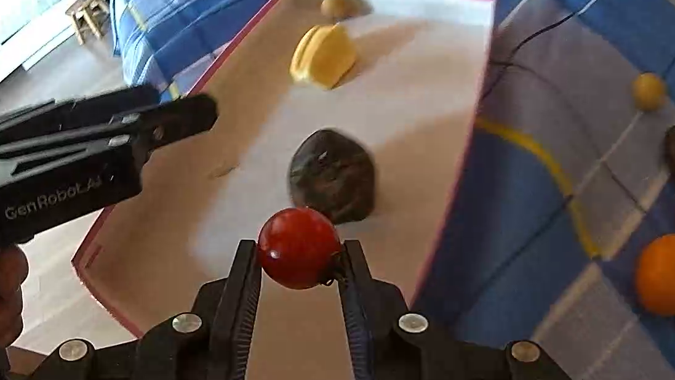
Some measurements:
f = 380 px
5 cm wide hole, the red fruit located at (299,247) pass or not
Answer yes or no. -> Yes
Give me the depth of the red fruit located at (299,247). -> Approx. 0.106 m
